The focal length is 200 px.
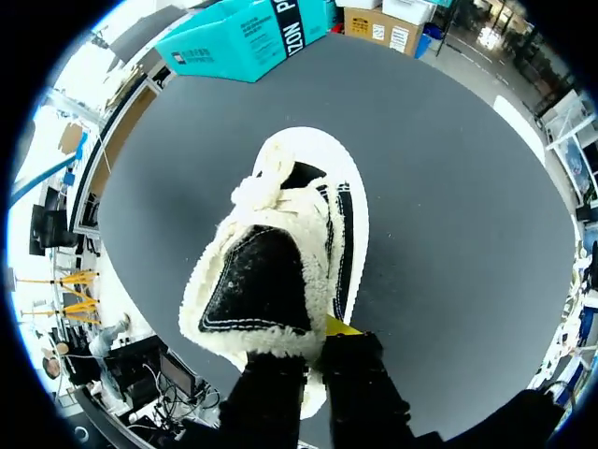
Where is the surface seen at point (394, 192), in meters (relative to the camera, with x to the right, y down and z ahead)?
(0.094, -0.052, 0.205)

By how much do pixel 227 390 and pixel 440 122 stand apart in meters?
0.503

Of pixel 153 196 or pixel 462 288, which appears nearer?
pixel 462 288

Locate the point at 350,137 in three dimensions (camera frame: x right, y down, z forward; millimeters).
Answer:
(48, -124, 218)

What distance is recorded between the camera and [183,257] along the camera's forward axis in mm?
229

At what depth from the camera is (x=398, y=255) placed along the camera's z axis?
0.197 metres

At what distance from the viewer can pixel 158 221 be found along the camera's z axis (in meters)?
0.243

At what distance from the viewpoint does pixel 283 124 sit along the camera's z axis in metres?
0.232

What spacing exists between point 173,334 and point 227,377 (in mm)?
109

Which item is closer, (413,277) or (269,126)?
(413,277)

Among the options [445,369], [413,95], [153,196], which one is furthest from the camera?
[153,196]

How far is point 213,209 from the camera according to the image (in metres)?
0.230

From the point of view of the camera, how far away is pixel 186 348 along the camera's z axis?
0.711 ft

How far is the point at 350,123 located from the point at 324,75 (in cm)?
11.8

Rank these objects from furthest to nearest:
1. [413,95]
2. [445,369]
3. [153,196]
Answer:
[153,196] > [413,95] > [445,369]

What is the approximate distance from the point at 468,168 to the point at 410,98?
0.447 feet

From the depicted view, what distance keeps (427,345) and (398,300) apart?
0.076m

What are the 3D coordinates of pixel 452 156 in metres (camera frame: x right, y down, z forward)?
(0.192, -0.111, 0.200)

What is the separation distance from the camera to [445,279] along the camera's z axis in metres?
0.187

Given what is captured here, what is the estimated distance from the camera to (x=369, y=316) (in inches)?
7.64

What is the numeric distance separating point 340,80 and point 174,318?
0.444 m

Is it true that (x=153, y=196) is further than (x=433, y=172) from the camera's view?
Yes

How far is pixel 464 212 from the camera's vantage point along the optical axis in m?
0.191
